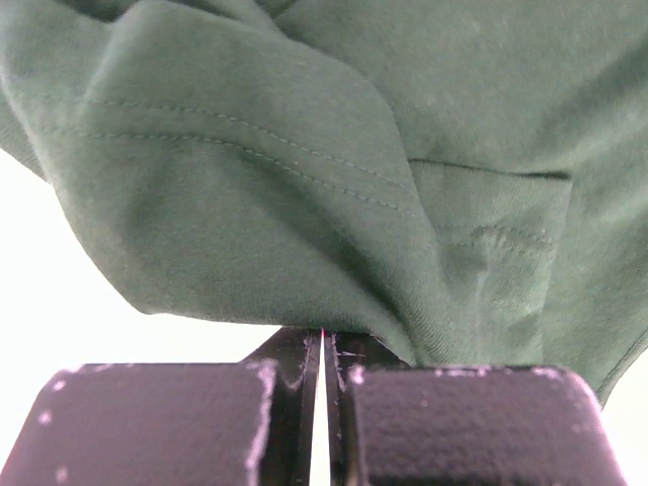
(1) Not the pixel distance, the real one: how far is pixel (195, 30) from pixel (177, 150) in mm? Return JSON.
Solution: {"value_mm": 28}
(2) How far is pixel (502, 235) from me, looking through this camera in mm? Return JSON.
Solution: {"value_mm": 128}
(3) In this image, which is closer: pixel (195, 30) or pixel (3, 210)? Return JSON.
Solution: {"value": "pixel (195, 30)"}
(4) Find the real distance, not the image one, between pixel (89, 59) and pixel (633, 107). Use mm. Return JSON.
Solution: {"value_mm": 147}
